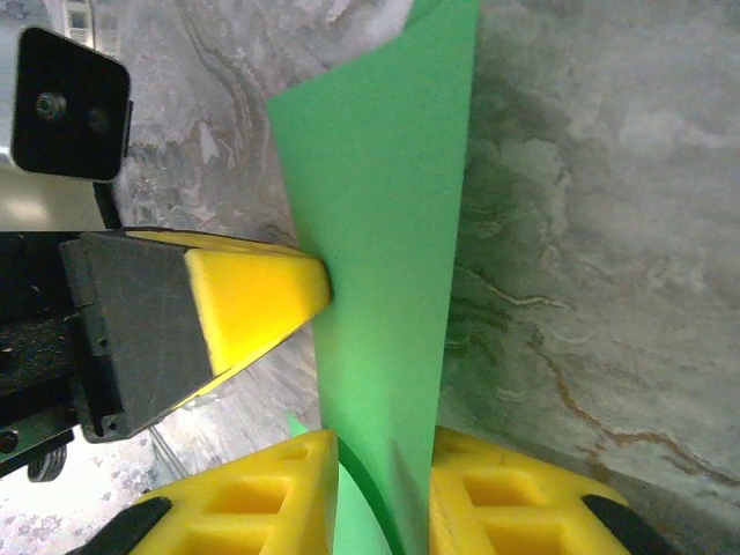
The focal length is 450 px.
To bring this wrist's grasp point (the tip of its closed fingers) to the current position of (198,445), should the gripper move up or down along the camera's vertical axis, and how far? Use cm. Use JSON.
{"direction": "down", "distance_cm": 11.8}

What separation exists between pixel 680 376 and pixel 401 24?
0.085m

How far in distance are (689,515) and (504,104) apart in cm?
7.5

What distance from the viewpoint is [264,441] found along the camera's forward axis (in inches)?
9.67

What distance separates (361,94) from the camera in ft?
0.322

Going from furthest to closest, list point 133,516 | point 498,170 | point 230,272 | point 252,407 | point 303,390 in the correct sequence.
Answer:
point 252,407 > point 303,390 > point 230,272 > point 498,170 > point 133,516

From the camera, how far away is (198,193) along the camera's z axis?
0.230 metres

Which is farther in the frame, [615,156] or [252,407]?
[252,407]

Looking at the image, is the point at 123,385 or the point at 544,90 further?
the point at 123,385

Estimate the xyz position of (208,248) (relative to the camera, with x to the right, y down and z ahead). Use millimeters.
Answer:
(-43, -8, 120)

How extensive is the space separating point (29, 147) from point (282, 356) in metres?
0.115

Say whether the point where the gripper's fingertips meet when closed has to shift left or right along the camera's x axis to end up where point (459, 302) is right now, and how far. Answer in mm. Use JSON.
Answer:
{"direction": "right", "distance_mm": 19}

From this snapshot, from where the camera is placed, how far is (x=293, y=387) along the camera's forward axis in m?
0.193

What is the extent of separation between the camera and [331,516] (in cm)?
8.4

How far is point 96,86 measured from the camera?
0.500 feet

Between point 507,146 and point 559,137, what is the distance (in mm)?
10

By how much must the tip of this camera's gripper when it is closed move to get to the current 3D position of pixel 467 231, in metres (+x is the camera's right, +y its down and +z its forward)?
(0.019, -0.045, 0.002)

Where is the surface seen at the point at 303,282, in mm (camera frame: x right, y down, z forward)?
(-20, 1, 130)

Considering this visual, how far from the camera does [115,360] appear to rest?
0.421ft

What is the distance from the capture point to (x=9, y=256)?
0.405ft

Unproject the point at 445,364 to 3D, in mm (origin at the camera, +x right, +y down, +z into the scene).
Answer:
(18, 21, 111)

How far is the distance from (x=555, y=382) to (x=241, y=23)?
14.8 centimetres

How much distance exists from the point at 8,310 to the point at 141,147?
212 millimetres

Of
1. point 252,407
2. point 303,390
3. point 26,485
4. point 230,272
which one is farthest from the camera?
point 26,485

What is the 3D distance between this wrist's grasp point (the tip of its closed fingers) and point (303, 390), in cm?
9.6

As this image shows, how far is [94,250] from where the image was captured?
12.5cm

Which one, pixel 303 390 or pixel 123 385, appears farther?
pixel 303 390
